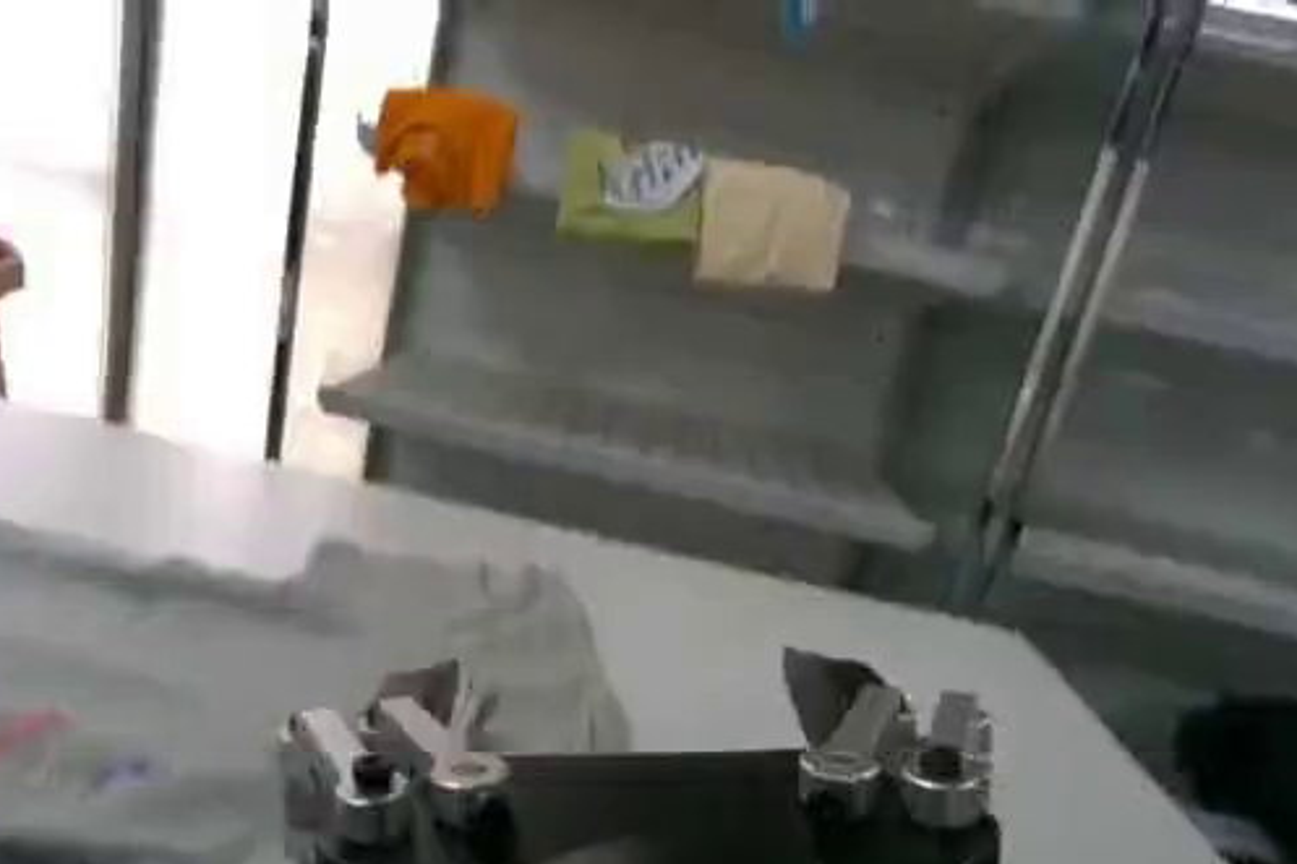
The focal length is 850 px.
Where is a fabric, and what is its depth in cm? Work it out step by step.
Pixel: (593, 215)
Endpoints: (565, 180), (699, 198)
Size in the image = √((699 - 565)² + (198 - 180)²) = 135 px
Actual size ≈ 17.8 cm
Distance from the camera = focal length · actual size / size in the image = 850 · 17.8 / 135 = 112.1 cm
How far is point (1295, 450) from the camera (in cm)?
152.7
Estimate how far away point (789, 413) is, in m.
1.552
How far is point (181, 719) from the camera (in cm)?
35.8
